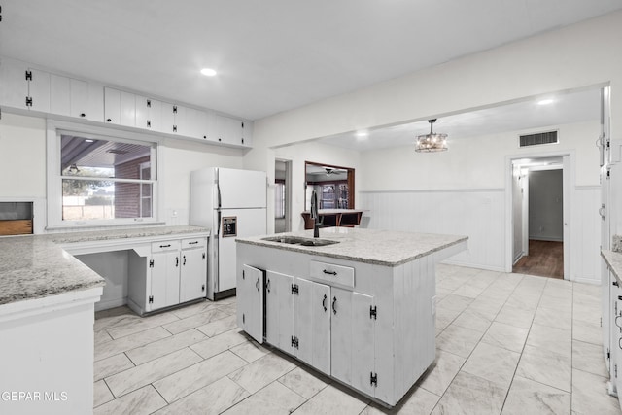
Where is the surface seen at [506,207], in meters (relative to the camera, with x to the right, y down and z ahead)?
(3.43, 0.00, 5.24)

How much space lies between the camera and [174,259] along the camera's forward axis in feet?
11.8

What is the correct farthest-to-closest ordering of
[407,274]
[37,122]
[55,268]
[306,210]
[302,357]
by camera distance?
[306,210] → [37,122] → [302,357] → [407,274] → [55,268]

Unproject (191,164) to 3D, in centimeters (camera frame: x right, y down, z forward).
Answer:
(-173, -62, 436)

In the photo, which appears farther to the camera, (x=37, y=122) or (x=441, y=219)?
(x=441, y=219)

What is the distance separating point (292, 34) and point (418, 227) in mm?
5024

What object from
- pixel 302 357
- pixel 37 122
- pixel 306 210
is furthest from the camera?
pixel 306 210

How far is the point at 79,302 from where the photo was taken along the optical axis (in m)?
1.11

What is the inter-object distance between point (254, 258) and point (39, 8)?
234 centimetres

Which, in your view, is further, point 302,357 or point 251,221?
point 251,221

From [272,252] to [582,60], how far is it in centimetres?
274

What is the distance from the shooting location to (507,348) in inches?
103

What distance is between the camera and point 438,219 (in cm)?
607

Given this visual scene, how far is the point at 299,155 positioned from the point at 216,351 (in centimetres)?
381

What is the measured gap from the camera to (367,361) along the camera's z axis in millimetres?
1877

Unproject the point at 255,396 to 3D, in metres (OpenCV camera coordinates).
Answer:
(-0.37, 1.25, 1.98)

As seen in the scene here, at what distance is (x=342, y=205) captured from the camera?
953cm

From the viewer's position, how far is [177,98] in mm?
3723

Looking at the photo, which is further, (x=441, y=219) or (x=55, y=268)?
(x=441, y=219)

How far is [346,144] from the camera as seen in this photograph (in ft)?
20.9

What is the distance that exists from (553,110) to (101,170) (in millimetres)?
5876

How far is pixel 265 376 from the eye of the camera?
220cm

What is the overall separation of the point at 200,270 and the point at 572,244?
18.4ft
